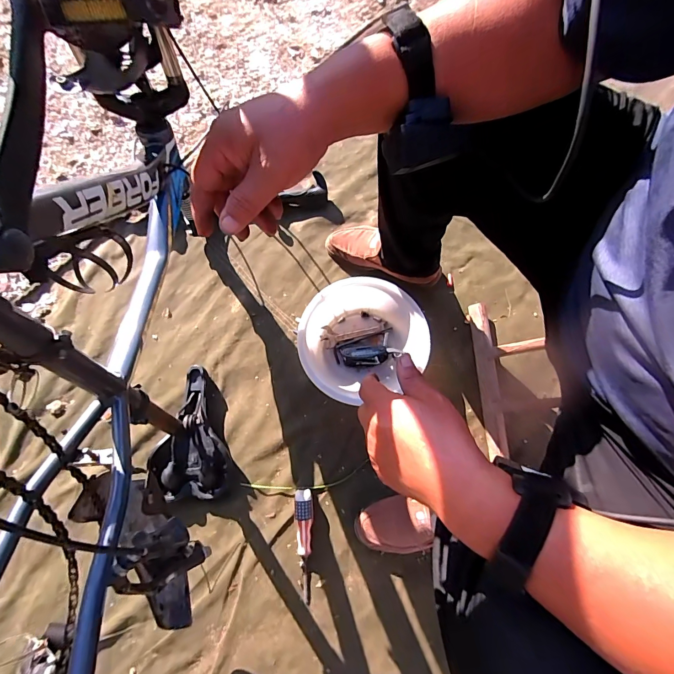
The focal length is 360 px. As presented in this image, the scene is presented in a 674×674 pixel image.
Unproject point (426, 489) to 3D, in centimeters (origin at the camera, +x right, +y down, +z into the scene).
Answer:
(7.0, 11.8, 27.8)

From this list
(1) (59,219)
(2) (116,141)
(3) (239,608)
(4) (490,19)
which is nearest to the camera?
(4) (490,19)

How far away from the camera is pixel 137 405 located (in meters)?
0.482

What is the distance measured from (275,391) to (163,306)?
309mm

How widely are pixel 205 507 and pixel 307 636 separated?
284 millimetres

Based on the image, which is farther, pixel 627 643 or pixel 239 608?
pixel 239 608

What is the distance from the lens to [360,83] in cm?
26.3

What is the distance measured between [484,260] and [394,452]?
654 millimetres

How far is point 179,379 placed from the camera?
0.732 m

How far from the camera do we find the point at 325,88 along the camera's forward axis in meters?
0.261

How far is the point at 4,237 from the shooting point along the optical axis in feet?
0.720

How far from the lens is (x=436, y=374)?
0.758 meters

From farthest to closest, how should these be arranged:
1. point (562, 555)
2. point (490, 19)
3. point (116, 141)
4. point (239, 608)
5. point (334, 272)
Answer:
point (116, 141)
point (334, 272)
point (239, 608)
point (490, 19)
point (562, 555)

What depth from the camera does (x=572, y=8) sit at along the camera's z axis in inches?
9.48

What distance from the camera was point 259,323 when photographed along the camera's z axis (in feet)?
2.526

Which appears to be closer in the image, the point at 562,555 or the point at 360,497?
the point at 562,555

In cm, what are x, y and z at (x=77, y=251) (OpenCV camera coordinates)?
(-26.4, -8.7, 36.5)

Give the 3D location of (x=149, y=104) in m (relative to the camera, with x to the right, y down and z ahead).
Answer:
(-0.302, -0.374, 0.578)

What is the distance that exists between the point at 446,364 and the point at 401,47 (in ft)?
1.972

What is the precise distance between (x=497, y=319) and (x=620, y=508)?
548 mm

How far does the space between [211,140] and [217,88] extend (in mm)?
885

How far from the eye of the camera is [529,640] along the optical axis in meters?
0.237

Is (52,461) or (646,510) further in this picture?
(52,461)
